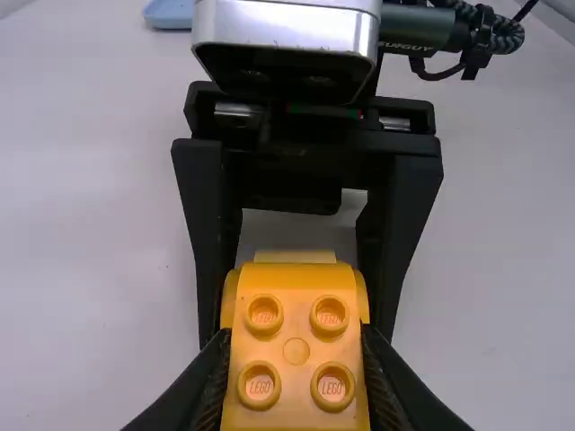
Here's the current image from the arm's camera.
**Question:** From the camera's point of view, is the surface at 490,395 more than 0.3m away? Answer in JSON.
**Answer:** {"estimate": false}

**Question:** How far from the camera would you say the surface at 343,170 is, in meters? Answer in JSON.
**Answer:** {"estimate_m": 0.138}

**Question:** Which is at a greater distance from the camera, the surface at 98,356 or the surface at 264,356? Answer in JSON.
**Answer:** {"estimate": "surface at 98,356"}

